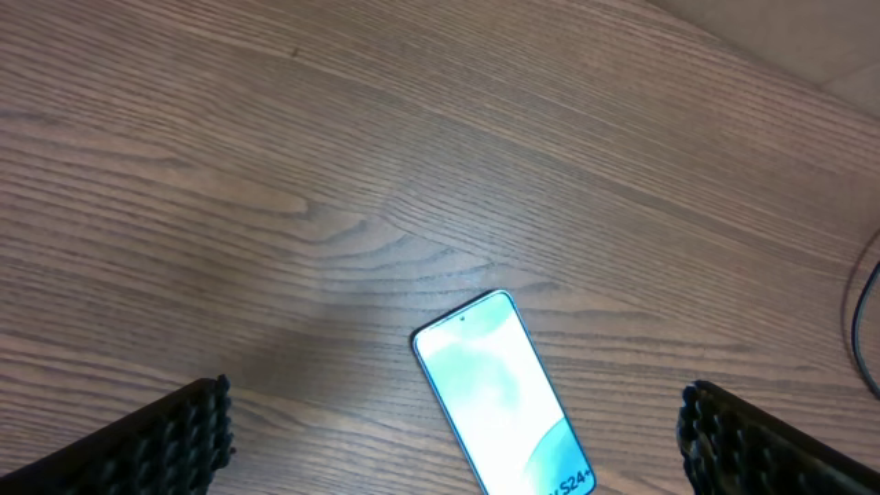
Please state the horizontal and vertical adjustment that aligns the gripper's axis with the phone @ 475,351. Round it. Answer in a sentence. Aligning the claw with the phone @ 475,351 in the gripper's own frame takes 2 centimeters right and 12 centimeters down.
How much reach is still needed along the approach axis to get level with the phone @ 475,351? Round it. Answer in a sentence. The axial distance from the jaws to the phone @ 475,351 is 17 centimeters.
